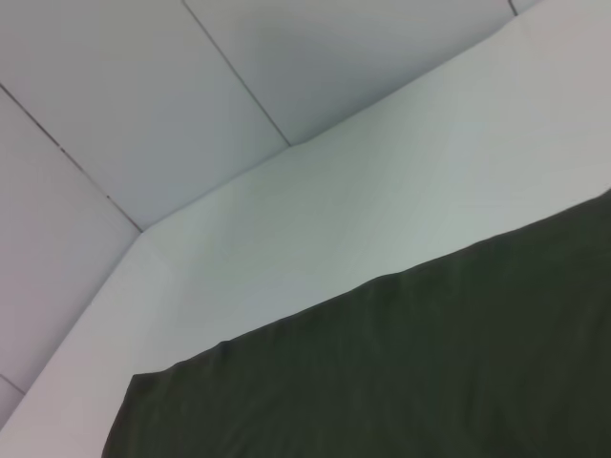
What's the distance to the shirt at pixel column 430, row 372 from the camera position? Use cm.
38.4 cm
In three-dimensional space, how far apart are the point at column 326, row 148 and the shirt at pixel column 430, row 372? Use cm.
52.3 cm
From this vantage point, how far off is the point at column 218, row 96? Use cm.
92.4 cm
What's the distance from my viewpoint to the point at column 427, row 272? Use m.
0.470 m
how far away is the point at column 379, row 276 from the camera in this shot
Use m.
0.508 m
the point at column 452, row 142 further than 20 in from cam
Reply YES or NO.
YES
